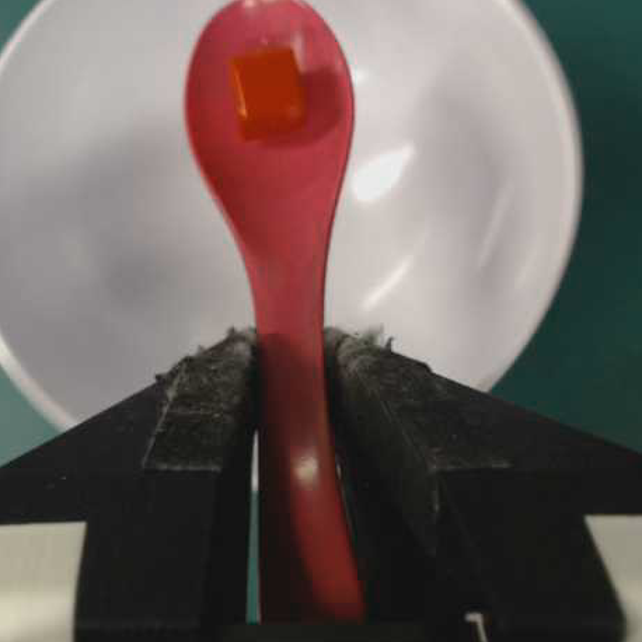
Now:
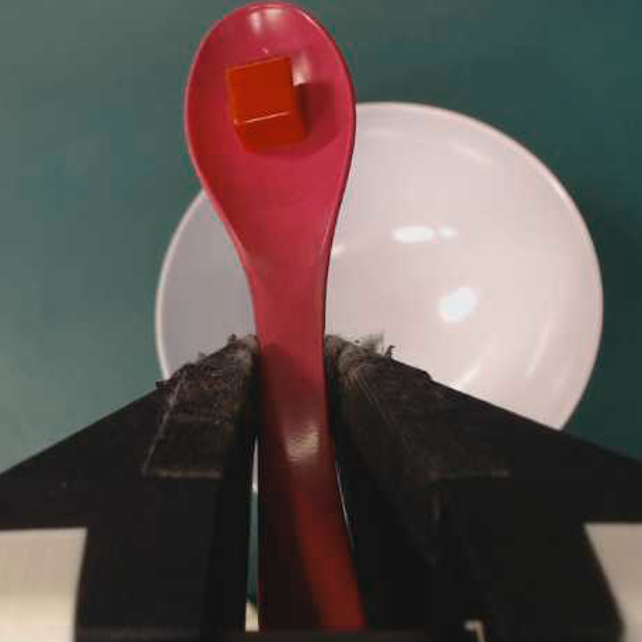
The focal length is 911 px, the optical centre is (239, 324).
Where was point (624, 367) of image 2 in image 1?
[603, 248]
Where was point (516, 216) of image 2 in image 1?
[456, 47]
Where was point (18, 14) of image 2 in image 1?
out of view
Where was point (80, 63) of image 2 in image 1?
out of view
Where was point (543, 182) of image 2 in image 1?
out of view
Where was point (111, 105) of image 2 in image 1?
out of view
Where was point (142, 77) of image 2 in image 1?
out of view
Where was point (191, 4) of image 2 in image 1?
out of view
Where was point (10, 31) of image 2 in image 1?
out of view
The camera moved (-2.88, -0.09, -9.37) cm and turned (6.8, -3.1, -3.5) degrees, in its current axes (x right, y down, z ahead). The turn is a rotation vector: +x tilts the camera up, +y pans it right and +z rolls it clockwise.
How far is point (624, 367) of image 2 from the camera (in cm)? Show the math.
Same point in image 1: (603, 248)
Lens distortion: small
With the camera's turn undone = (603, 248) rotated by (-6.8, 3.1, 3.5) degrees = (662, 380)
Parallax in x = 662 - 624 = 38 px
Pixels from centre = 662 - 239 = 423 px
Depth = (focal length * move right - pixels from centre * move ahead) / parallax = (911 * (-2.88) - 423 * (-9.37)) / 38 = (-2623.68 - (-3963.51)) / 38 = 1339.83 / 38 = 35.3 cm
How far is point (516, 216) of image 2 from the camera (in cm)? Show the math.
Same point in image 1: (456, 47)
Lens distortion: small
With the camera's turn undone = (456, 47) rotated by (-6.8, 3.1, 3.5) degrees = (515, 173)
Parallax in y = 173 - 216 = -43 px
Pixels from centre = 173 - 324 = -151 px
Depth = (focal length * move down - pixels from centre * move ahead) / parallax = (911 * (-0.09) - (-151) * (-9.37)) / (-43) = (-81.99 - 1414.87) / (-43) = -1496.86 / (-43) = 34.8 cm
